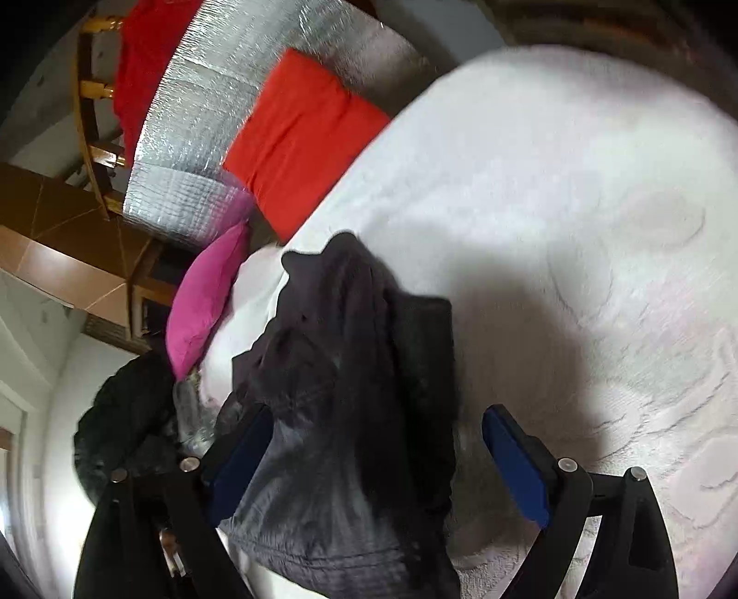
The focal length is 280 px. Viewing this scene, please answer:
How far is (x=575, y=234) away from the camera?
0.107 metres

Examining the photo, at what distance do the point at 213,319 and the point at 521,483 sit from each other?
23.33 inches

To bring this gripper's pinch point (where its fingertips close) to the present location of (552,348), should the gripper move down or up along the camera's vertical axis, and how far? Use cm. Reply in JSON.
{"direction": "up", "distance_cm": 2.5}

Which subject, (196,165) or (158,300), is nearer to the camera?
(196,165)

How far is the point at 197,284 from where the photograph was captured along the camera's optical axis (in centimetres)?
57.8

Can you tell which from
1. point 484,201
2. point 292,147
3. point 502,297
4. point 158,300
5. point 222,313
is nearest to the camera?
point 502,297

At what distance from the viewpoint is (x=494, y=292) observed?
14.4 cm

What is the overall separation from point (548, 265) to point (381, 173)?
0.809ft

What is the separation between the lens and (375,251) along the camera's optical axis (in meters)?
0.256

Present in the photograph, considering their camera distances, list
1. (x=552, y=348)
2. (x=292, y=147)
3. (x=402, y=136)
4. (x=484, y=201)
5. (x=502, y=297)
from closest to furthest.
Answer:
(x=552, y=348) < (x=502, y=297) < (x=484, y=201) < (x=402, y=136) < (x=292, y=147)

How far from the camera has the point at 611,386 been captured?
8.1 centimetres

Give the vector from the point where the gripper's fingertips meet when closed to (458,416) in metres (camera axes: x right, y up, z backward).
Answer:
(0.045, -0.014, -0.015)

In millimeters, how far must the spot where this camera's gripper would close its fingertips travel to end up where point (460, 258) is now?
103

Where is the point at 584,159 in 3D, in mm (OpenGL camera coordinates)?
(117, 91, -104)

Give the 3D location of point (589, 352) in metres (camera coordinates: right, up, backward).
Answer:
(0.093, -0.013, -0.095)

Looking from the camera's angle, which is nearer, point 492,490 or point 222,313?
point 492,490

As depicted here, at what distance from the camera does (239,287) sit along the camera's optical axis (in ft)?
1.882

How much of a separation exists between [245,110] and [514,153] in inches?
28.36

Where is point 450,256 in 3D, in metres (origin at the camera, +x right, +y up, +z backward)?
(0.051, 0.044, -0.178)

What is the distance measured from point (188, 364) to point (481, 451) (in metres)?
0.799

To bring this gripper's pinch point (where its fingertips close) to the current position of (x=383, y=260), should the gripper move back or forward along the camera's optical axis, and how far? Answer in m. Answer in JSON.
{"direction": "forward", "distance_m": 0.111}

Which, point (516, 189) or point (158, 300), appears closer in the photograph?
point (516, 189)

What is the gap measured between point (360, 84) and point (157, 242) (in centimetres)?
88.8

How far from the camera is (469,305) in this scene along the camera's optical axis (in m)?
0.156

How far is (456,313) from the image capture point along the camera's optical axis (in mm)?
162

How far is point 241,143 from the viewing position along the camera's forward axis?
56.4 centimetres

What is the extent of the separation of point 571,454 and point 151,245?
1.202 metres
